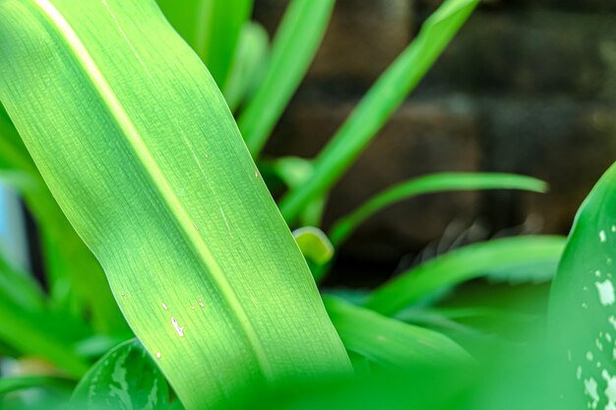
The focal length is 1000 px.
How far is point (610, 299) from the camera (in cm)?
57.2
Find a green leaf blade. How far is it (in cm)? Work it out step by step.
Pixel: (391, 338)
Endpoints: (328, 312), (468, 360)
Apparent size = sqrt((468 - 328)^2 + (360 - 312)^2) = 148 px
Physical size: about 10.0 cm
Distance from the camera = focal length * physical size / apparent size = 1000 * 10.0 / 148 = 67.6 cm
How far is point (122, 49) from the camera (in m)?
0.628
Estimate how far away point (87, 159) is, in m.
0.610
